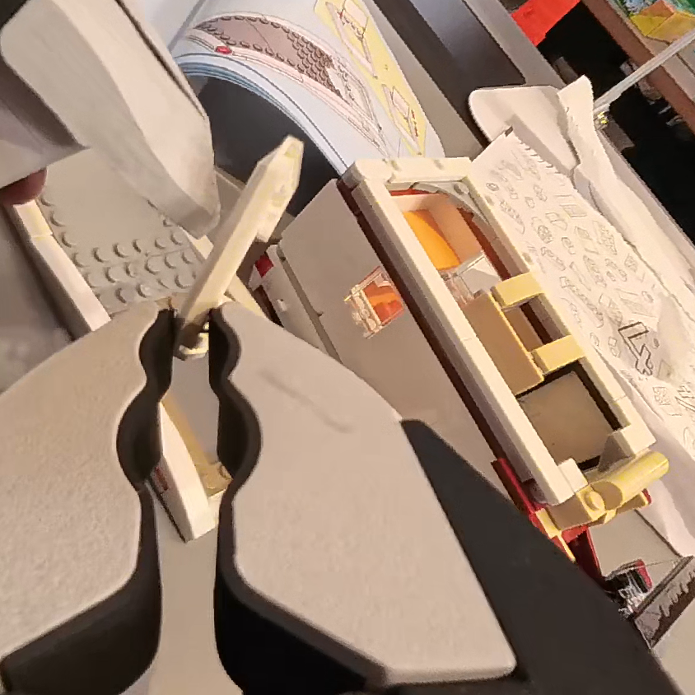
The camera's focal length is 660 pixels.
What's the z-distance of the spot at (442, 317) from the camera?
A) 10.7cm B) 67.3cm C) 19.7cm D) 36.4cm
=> C
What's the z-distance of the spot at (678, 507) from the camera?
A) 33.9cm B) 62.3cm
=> A
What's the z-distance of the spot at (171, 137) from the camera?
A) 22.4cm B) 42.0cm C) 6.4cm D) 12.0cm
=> D
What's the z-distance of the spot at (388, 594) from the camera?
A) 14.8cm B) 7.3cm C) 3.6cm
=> B
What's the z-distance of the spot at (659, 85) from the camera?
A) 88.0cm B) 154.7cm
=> B
